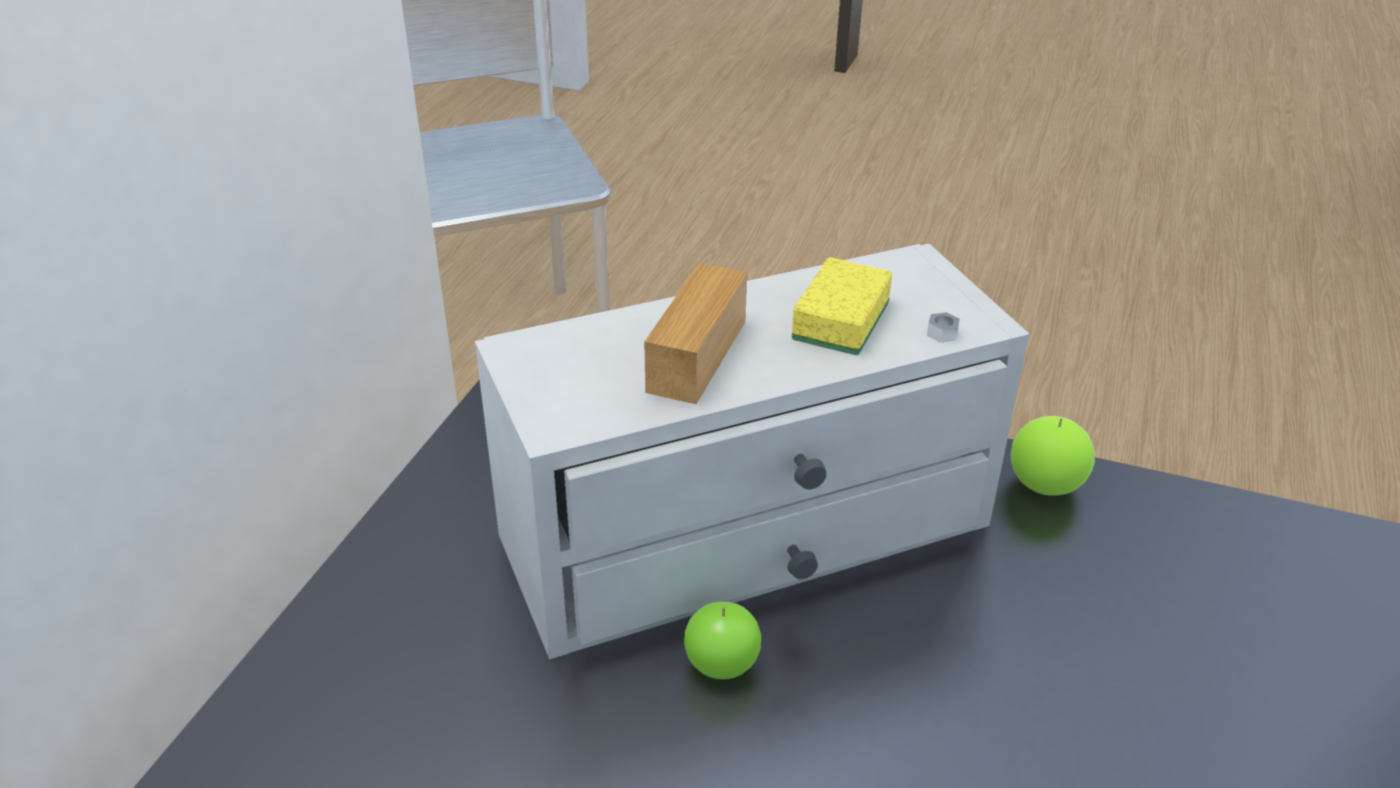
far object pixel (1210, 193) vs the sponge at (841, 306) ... pixel (1210, 193)
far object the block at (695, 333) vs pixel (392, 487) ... pixel (392, 487)
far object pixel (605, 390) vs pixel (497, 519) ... pixel (497, 519)
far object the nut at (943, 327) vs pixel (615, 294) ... pixel (615, 294)
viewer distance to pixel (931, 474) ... 111.4 cm
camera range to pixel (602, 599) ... 103.6 cm
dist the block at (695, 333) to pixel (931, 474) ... 28.2 cm
